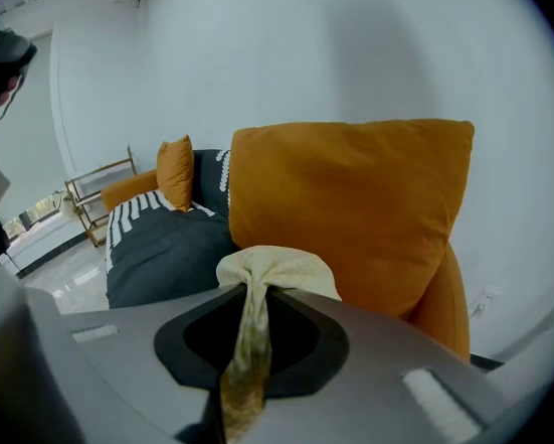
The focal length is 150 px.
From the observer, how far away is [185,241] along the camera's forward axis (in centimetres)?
48.7

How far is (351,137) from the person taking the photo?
0.21 m

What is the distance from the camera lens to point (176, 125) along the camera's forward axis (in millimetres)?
756

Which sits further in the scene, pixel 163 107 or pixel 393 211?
pixel 163 107

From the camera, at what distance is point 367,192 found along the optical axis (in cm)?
19.4

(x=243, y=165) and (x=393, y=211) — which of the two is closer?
(x=393, y=211)

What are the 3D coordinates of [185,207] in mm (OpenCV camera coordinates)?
(-459, -67, 685)

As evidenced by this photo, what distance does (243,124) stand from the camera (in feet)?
1.59

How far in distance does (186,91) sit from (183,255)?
867mm

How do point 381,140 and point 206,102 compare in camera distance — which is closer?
point 381,140

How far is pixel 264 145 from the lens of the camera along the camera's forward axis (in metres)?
0.30

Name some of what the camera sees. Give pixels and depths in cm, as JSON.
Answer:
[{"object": "orange cushion", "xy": [351, 208], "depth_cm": 21.3}]

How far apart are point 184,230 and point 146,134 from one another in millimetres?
1669

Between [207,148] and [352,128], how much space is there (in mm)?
685

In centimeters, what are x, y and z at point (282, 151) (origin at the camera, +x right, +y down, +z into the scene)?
(1.2, -13.6, 27.8)

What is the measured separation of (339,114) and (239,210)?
0.35m

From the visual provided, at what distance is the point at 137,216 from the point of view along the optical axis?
638mm

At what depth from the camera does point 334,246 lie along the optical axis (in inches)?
9.50
